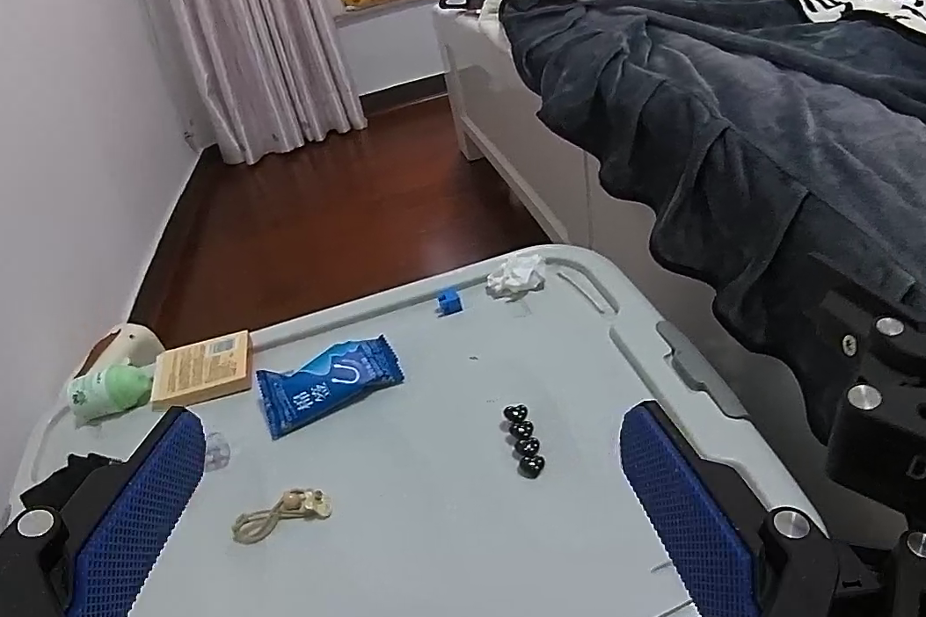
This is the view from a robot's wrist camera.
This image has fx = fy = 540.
Is it the tan box or the grey storage-box lid that's closer to the camera?

The grey storage-box lid.

I want the one farther from the camera, the small blue block or the blue wrapper.

The small blue block.

How far back from the lens is the crumpled white tissue? A rough figure will do. Don't use digits.

Fifty centimetres.

gripper aperture needed for the blue wrapper? A rough figure will do. Don't use digits.

Five centimetres.

